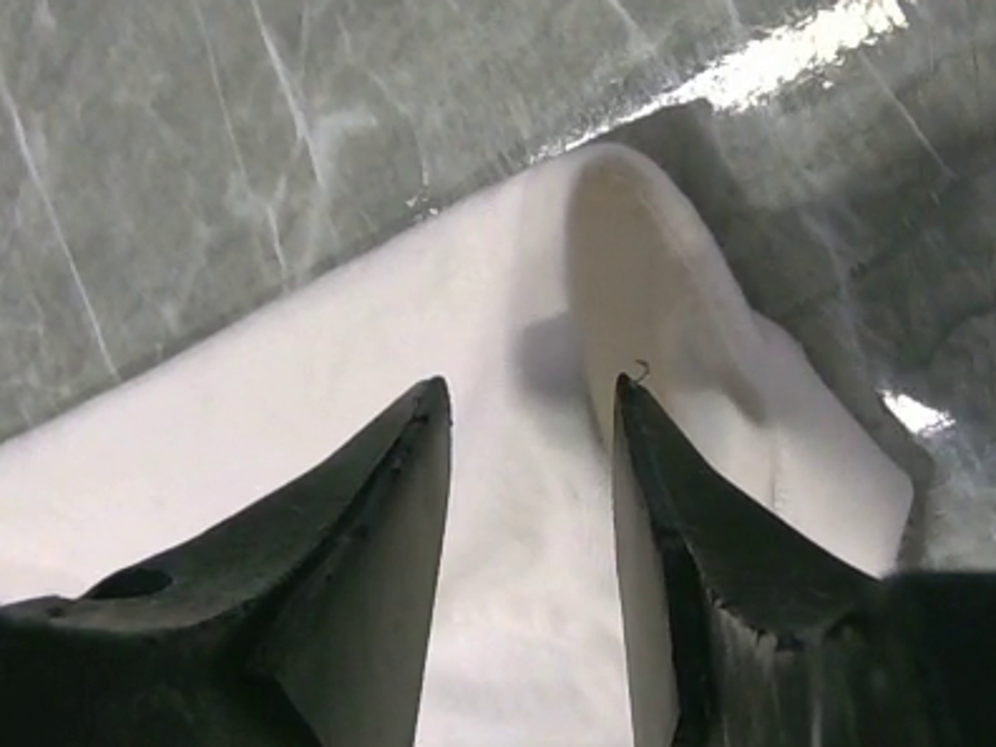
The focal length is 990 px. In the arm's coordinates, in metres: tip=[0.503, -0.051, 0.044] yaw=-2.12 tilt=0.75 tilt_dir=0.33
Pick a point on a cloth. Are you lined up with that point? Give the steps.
Cloth: pixel (579, 272)
Going straight down, the gripper lands at: (612, 347)
Offset right in the picture ≈ -0.007 m
Offset up in the picture ≈ 0.012 m
Picture right, in the arm's axes = (cos(yaw), sin(yaw)) = (cos(-2.12), sin(-2.12)) = (-0.522, -0.853)
Picture up, in the arm's axes = (-sin(yaw), cos(yaw)) = (0.853, -0.522)
Move = offset right × picture right + offset up × picture up = -0.007 × (-0.522, -0.853) + 0.012 × (0.853, -0.522) = (0.014, 0.000) m
Target = tip + move = (0.503, -0.051) + (0.014, 0.000) = (0.517, -0.051) m
Length of the move = √(0.014² + 0.000²) = 0.014 m
Lined up (within 0.02 m)? 0.014 < 0.02, so yes
